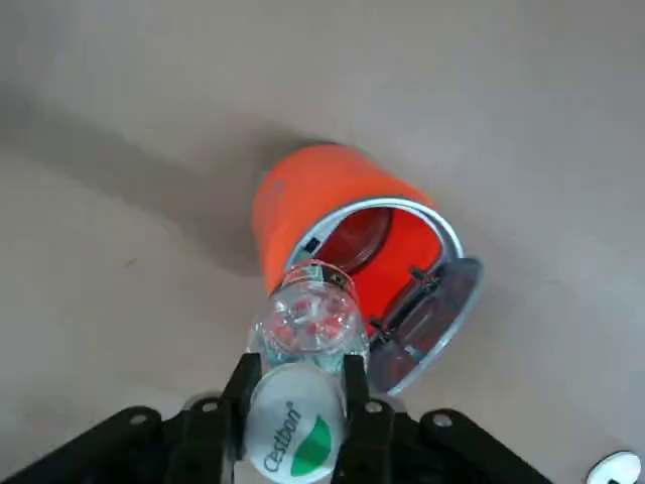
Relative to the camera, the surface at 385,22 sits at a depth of 446 millimetres.
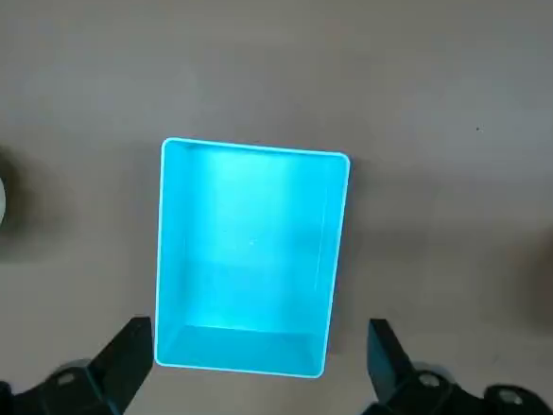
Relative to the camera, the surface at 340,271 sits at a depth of 605 millimetres.
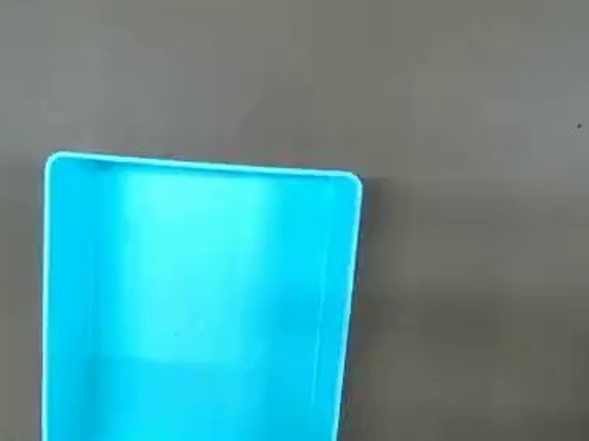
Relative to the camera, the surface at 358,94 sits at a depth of 571 millimetres.
